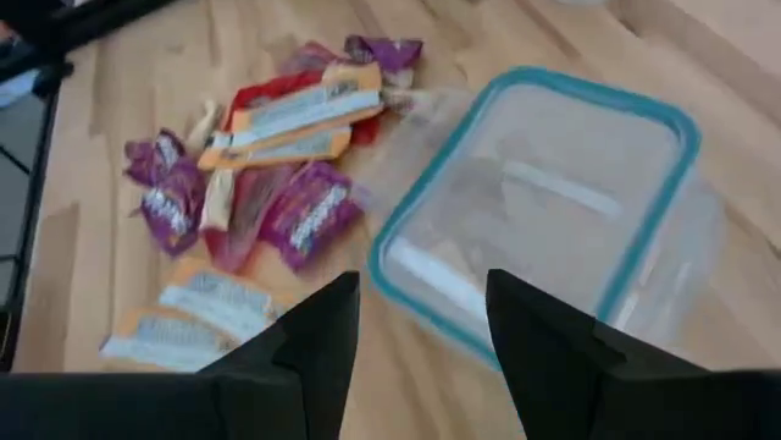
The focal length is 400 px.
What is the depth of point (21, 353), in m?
0.337
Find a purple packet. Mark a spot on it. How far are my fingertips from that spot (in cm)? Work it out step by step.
Where the fingertips would meet: at (423, 289), depth: about 10.9 cm
Purple packet: at (313, 212), depth: about 31.0 cm
Forward = object depth - fingertip depth = 31.0 - 10.9 = 20.1 cm
Right of the fingertips: about -6.7 cm
Down from the fingertips: about -2.6 cm
Total distance = sqrt(forward^2 + right^2 + down^2) = sqrt(20.1^2 + (-6.7)^2 + (-2.6)^2) = 21.3 cm
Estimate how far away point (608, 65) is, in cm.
31.7
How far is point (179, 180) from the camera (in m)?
0.345
